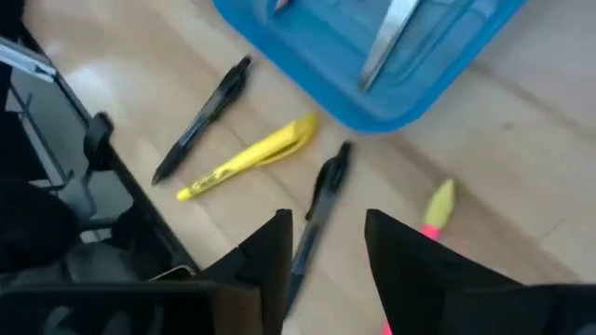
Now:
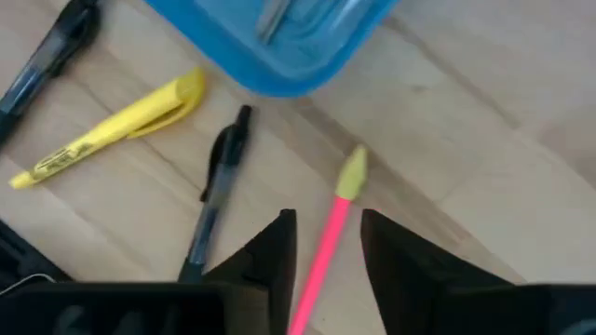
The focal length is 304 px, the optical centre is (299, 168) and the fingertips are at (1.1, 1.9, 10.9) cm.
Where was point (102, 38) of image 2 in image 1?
[246, 94]
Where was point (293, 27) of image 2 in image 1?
[389, 78]
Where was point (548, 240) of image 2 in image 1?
out of view
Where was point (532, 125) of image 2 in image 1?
out of view
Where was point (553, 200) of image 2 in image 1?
out of view
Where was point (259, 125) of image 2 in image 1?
[357, 157]
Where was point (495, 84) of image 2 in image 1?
out of view
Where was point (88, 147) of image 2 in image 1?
[228, 172]
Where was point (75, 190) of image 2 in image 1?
[216, 205]
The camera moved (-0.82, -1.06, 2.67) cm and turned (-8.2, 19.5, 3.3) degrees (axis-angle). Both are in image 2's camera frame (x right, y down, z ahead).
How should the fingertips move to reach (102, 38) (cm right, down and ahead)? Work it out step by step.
Same point in image 1: (246, 94)
Lens distortion: small, but the parallax is too slight for a reliable depth
Depth by eye ~ 15.7 cm
Right of the camera ~ -10.3 cm
Down from the camera ~ -6.8 cm
Offset = (right, down, depth) - fingertips = (-10.3, -6.8, 15.7) - (1.1, 1.9, 10.9) = (-11.4, -8.7, 4.8) cm
Between the fingers? no
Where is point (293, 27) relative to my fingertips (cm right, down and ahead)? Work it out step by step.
Same point in image 1: (389, 78)
Lens distortion: small
Without the rotation = (389, 78) rotated by (8.2, -19.5, -3.3) degrees = (278, 30)
Shift in x = 278 - 293 = -15 px
Pixels from centre = 278 - 299 = -21 px
Depth = (focal length * move right - pixels from centre * move ahead) / shift = (304 * (-0.82) - (-21) * 2.67) / (-15) = (-249.28 - (-56.07)) / (-15) = -193.21 / (-15) = 12.9 cm
Right of the camera = (x - centre x) * depth / focal length = (293 - 299) * 12.9 / 304 = -0.3 cm
Down from the camera = (y - centre y) * depth / focal length = (27 - 168) * 12.9 / 304 = -6.0 cm
Offset = (right, down, depth) - fingertips = (-0.3, -6.0, 12.9) - (1.1, 1.9, 10.9) = (-1.4, -7.9, 2.0) cm
Between the fingers? no
